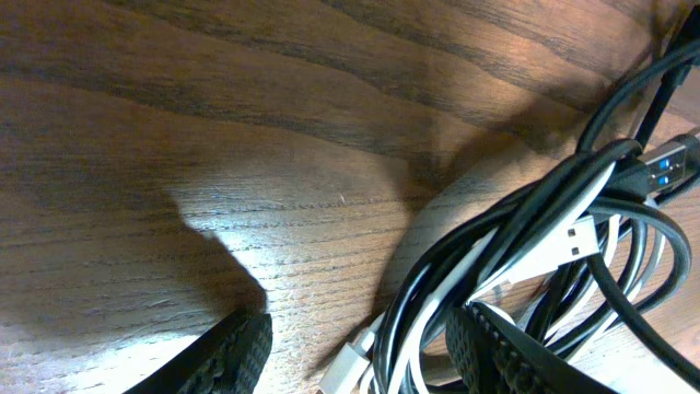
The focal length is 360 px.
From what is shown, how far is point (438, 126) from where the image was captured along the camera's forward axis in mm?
96

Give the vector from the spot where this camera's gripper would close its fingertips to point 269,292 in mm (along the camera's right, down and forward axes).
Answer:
(-21, -8, 0)

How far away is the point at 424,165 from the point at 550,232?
3.7 cm

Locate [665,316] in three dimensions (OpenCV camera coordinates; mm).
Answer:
(262, 100, 294)

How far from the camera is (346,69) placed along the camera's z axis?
77 mm

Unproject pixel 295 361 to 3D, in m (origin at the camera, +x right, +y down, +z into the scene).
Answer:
(-0.018, 0.052, 0.112)

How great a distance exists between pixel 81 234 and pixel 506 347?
85 millimetres

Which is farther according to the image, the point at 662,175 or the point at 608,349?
the point at 608,349

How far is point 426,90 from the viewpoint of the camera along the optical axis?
0.291 feet

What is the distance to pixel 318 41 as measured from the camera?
0.237 feet

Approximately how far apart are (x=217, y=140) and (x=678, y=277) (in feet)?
0.548

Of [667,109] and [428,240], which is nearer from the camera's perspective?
[428,240]

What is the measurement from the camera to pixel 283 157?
0.080m

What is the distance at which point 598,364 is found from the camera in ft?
0.884

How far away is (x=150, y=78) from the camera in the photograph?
62 millimetres

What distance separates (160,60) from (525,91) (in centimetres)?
9.5

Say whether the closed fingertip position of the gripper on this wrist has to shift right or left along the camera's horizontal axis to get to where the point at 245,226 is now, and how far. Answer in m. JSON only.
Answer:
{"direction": "left", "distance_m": 0.024}

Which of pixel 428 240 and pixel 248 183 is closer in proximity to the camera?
pixel 248 183

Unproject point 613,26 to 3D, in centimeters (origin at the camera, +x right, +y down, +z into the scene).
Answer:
(8.1, -5.3, 10.9)

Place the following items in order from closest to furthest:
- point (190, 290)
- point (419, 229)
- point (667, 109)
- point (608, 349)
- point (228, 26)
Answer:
point (228, 26) → point (190, 290) → point (419, 229) → point (667, 109) → point (608, 349)

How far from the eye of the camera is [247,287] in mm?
91

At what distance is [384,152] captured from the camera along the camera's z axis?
0.092 m

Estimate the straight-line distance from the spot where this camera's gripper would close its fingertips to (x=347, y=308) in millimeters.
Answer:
17

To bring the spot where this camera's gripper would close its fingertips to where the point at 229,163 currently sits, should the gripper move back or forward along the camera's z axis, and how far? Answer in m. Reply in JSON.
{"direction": "back", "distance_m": 0.020}

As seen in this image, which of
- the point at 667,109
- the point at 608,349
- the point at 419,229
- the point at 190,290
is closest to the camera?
the point at 190,290

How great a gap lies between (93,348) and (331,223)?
0.062 metres

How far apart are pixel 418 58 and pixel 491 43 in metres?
0.023
